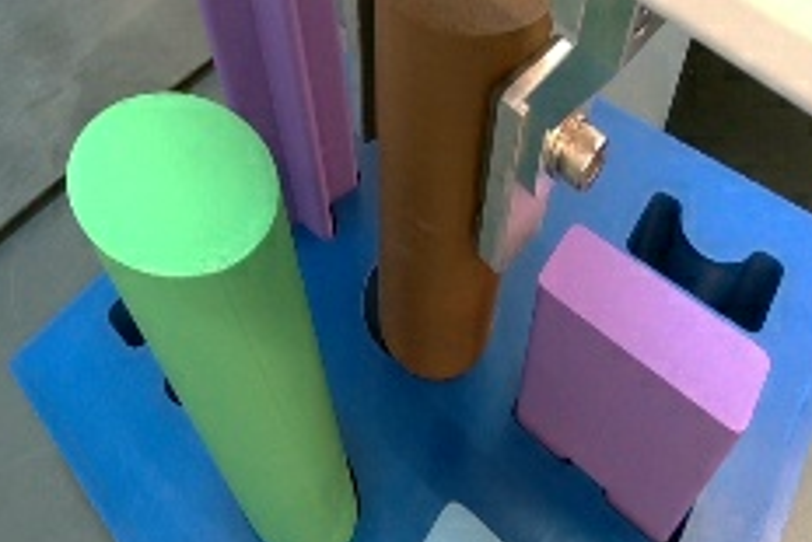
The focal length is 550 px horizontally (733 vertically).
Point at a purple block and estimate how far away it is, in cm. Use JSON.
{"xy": [628, 379], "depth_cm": 13.3}
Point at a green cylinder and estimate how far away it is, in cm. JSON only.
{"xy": [180, 201], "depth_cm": 8.8}
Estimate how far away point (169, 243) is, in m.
0.084
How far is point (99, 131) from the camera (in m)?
0.097
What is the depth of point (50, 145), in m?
0.307
